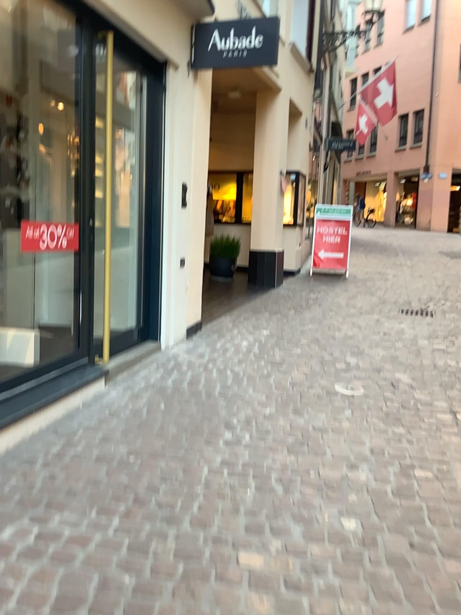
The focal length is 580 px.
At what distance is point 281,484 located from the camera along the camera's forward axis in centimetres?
266

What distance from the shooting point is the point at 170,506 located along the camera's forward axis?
7.95ft

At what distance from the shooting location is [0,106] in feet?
11.0

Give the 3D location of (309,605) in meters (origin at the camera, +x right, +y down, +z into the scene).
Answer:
(0.25, 0.95, 1.90)

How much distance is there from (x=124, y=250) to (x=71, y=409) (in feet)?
5.02

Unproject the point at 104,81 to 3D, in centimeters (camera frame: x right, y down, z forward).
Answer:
(-81, -146, 371)

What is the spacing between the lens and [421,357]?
191 inches

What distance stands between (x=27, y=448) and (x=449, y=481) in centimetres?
201

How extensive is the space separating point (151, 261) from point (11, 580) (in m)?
3.10

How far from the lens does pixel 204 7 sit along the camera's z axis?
458 cm

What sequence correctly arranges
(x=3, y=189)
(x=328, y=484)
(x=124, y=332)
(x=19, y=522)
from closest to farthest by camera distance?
(x=19, y=522)
(x=328, y=484)
(x=3, y=189)
(x=124, y=332)

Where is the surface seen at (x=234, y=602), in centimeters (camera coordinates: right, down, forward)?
(1, 94, 189)

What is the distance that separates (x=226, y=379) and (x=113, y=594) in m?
2.26

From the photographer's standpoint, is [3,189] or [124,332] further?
[124,332]

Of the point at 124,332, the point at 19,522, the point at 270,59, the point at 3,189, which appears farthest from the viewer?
the point at 270,59

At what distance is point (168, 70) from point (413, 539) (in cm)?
392

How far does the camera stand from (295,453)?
9.73 ft

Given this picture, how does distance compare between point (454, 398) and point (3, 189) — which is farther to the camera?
point (454, 398)

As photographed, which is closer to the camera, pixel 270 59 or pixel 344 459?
pixel 344 459

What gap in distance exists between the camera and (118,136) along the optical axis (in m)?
3.97

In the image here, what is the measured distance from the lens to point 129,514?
234 cm

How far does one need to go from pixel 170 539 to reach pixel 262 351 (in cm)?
268

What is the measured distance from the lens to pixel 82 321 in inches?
150
